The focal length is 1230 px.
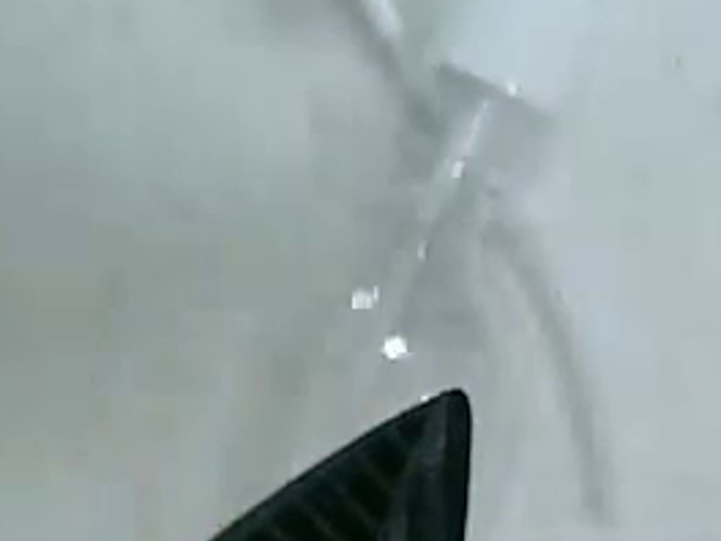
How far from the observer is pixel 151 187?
0.725ft

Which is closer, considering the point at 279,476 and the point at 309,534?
the point at 309,534

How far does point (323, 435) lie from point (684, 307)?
68 millimetres

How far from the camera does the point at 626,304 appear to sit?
0.679 feet

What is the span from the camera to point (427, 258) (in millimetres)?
213

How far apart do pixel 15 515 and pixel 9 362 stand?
28 millimetres

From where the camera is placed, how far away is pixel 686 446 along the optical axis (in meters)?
0.21

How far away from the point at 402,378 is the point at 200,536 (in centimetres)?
4.8

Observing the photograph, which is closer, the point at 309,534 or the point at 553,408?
the point at 309,534

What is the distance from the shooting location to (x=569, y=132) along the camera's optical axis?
205 millimetres

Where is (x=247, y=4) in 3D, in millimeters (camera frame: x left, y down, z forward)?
(18, -44, 213)

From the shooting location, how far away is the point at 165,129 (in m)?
0.22

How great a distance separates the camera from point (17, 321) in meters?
0.23

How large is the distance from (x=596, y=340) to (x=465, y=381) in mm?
24

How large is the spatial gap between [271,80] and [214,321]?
43 millimetres

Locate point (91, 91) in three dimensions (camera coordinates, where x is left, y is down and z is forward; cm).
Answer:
(4.5, -3.0, 22.1)

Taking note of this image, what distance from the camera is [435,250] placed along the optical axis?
0.696ft

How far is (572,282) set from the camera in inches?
8.19

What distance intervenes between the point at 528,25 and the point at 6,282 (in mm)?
102

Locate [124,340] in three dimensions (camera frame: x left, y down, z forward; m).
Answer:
(0.041, 0.012, 0.226)
